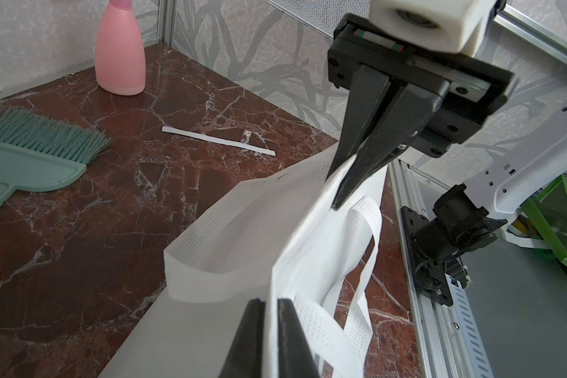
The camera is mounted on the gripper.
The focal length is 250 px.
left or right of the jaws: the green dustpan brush Left.
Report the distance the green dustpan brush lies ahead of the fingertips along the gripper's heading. 23.1 cm.
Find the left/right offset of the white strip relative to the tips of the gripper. Left by 10.4 cm.
